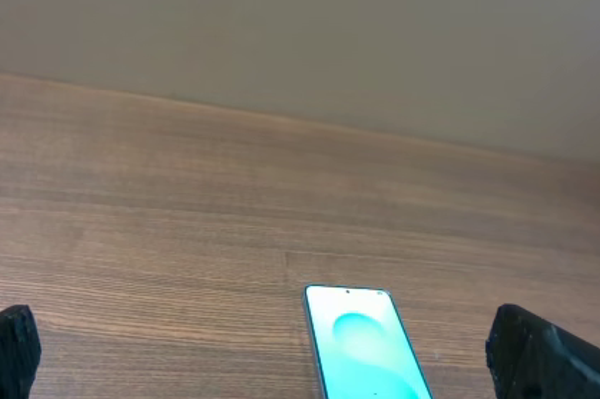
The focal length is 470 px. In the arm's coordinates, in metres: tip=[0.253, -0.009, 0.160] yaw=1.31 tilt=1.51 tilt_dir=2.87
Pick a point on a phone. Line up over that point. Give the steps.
Phone: pixel (370, 372)
Spot straight below the gripper: below the picture
Error right in the picture ≈ 0.102 m
Error up in the picture ≈ 0.127 m
Picture right, in the arm's axes = (cos(yaw), sin(yaw)) = (cos(1.31), sin(1.31)) = (0.258, 0.966)
Picture up, in the arm's axes = (-sin(yaw), cos(yaw)) = (-0.966, 0.258)
Move = error right * picture right + error up * picture up = 0.102 * (0.258, 0.966) + 0.127 * (-0.966, 0.258) = (-0.096, 0.131) m
Target = tip + move = (0.253, -0.009) + (-0.096, 0.131) = (0.157, 0.122) m
Length of the move = sqrt((-0.096)^2 + 0.131^2) = 0.162 m
Lined up before moving (within 0.02 m)? 0.162 >= 0.02, so no
